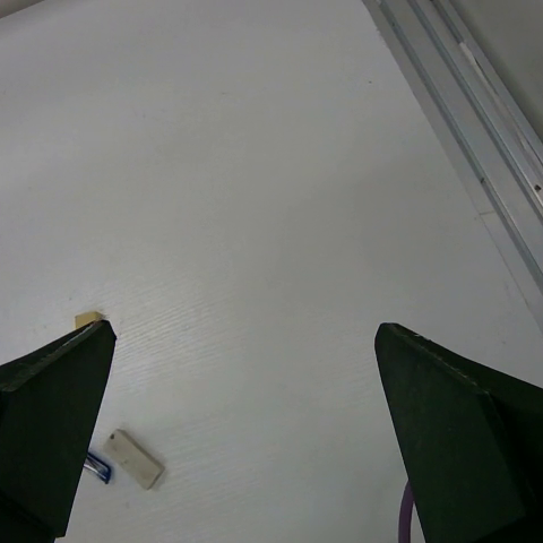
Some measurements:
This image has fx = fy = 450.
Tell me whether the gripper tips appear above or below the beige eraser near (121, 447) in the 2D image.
Above
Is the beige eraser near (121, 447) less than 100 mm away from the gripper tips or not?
No
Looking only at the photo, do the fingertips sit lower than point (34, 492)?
No
